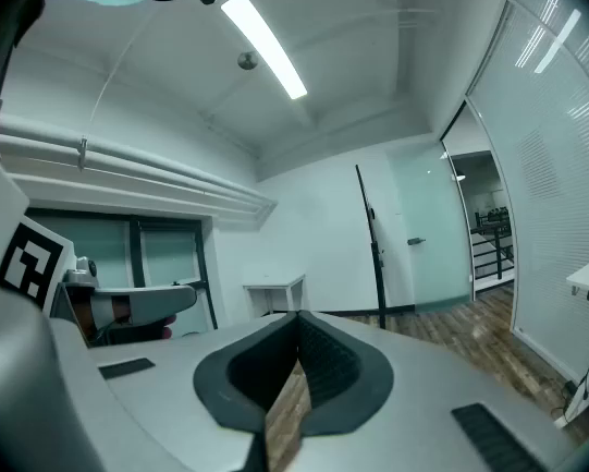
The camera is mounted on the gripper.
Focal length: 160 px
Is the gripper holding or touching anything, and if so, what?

Nothing between its jaws

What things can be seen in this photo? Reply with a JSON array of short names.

["gripper jaws", "black-and-white square marker", "small white table", "open glass door", "frosted glass partition", "tall thin black object", "window", "white pipes", "ceiling light", "wood-look floor", "railing"]

How far away from the viewer does the stand located at (372, 244) sit? (Unit: meters) No need to be exact.

1.1 meters

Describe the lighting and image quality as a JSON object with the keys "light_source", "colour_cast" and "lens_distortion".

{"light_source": "bright ceiling strip light", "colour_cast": "cool, slightly green-blue", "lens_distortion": "strong wide-angle curvature"}

Estimate how far from the lens the surface at (244, 261) is. (Unit: meters) No need to be exact.

2.6 meters

From the camera, how far is the surface at (330, 207)? (Unit: meters) No need to be exact.

2.5 meters

